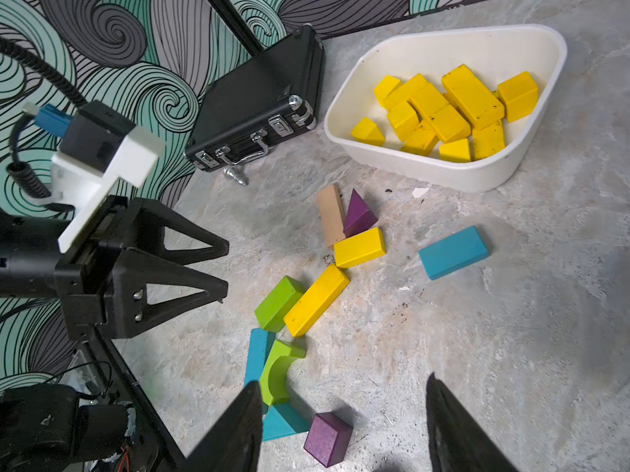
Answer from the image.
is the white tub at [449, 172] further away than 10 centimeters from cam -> Yes.
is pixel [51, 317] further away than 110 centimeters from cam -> No.
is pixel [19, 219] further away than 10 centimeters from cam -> Yes.
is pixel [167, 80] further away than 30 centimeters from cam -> Yes.
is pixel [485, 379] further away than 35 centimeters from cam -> No.
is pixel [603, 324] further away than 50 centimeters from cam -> No.
